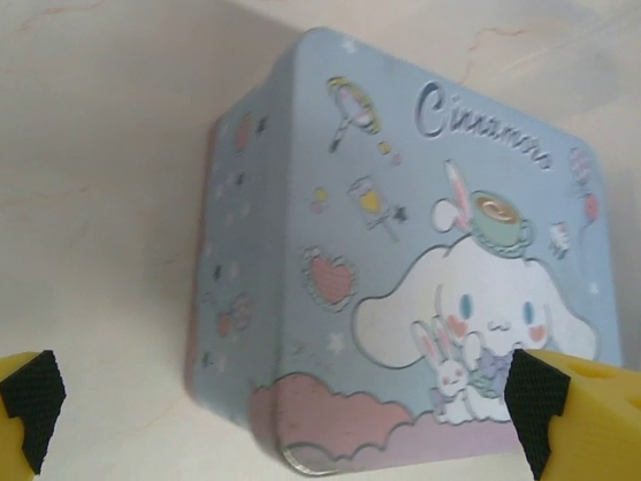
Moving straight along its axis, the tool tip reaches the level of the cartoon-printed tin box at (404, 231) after 56 millimeters.
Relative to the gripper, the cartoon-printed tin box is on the right.
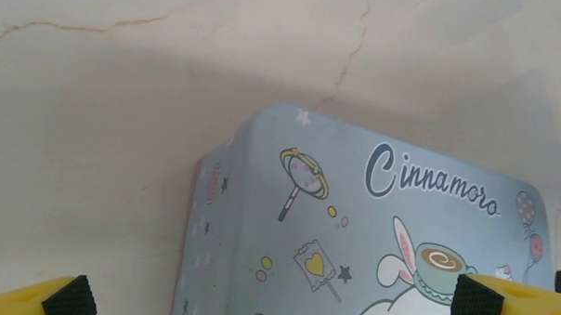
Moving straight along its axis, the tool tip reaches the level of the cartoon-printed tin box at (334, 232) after 35 millimeters.
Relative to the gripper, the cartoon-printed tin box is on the right.
